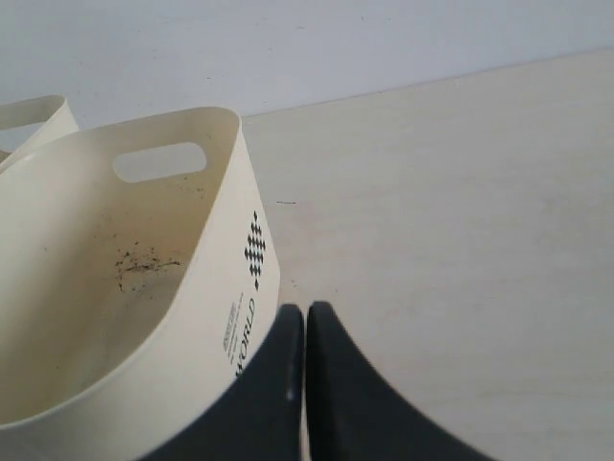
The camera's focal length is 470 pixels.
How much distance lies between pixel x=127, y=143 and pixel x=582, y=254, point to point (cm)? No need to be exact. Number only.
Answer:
35
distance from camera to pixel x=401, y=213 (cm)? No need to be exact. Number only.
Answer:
43
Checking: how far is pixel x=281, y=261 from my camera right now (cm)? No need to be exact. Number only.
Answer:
42
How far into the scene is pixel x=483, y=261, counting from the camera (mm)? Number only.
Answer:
364
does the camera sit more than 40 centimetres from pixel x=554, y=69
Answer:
yep
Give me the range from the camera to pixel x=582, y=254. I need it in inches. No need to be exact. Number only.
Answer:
14
